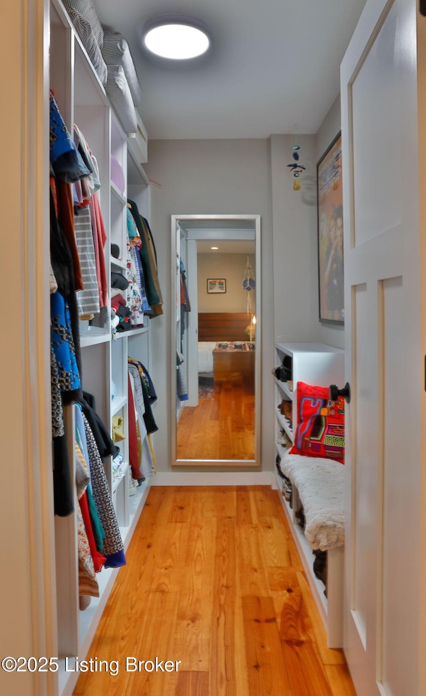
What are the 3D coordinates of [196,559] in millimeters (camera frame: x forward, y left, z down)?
(2236, 78, 1009)

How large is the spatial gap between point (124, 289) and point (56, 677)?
5.32 ft

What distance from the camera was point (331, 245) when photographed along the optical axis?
2.80 m

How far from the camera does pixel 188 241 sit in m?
3.29

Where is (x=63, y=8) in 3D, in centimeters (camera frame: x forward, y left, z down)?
(139, 44, -100)

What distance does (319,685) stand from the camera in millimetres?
1451

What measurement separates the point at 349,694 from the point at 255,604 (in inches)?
20.8

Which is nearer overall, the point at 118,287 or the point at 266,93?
the point at 118,287

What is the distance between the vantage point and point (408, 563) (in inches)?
37.2

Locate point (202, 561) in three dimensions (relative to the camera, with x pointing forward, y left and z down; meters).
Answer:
(2.22, 0.05, 1.01)

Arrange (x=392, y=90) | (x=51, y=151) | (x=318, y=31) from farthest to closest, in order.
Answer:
(x=318, y=31)
(x=51, y=151)
(x=392, y=90)

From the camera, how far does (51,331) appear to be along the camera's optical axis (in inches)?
50.6

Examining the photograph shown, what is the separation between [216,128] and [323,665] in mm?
2961

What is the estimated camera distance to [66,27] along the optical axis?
4.77 feet

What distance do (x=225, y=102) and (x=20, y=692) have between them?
9.23 feet

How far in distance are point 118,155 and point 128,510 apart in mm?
1853

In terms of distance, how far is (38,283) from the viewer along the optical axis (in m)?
0.93

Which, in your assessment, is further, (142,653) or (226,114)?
(226,114)

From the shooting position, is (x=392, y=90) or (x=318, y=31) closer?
(x=392, y=90)

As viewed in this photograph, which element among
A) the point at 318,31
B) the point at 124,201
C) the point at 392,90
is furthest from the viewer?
the point at 124,201

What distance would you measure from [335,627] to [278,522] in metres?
1.06

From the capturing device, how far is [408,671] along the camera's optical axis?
943mm

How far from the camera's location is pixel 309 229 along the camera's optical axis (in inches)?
127
